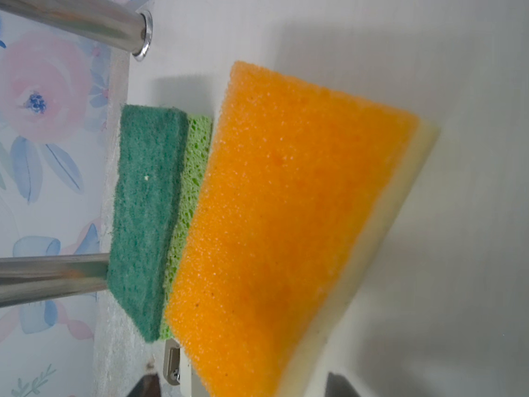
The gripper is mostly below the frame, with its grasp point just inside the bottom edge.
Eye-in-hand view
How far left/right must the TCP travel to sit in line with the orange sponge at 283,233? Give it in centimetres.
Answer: right by 1.4
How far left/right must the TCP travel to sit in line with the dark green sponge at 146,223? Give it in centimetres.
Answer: left by 5.0
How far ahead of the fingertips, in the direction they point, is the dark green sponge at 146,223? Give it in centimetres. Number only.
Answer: 8.9
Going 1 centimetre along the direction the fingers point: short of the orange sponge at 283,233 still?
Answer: Yes.
